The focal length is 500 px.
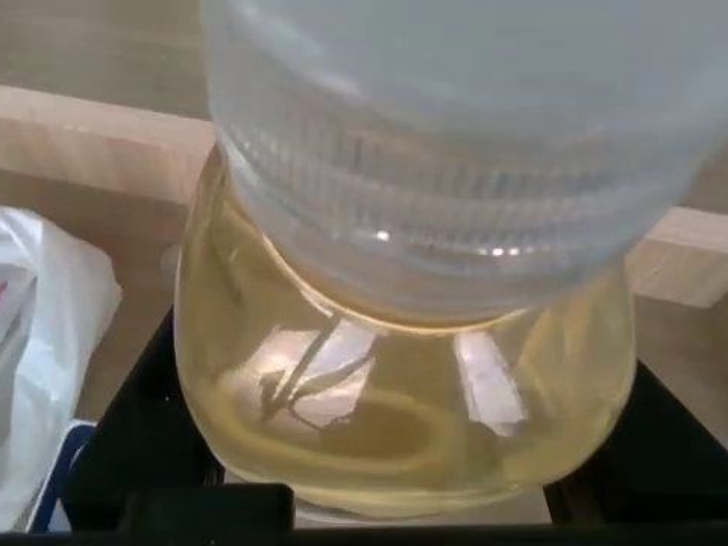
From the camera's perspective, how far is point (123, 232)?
1.763 feet

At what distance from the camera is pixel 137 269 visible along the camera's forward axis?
0.52 m

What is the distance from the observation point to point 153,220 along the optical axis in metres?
0.55

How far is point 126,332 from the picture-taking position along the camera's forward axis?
18.90 inches

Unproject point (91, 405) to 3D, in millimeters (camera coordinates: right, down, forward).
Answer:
(-248, 121, 431)

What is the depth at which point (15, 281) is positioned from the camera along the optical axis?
0.43 m

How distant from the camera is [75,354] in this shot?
41.4 cm

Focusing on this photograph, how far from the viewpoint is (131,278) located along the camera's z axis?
20.26 inches

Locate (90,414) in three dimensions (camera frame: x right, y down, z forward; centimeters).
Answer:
(-24.6, 12.8, 42.5)

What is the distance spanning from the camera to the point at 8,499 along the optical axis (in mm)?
333

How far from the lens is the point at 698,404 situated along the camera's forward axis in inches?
19.84
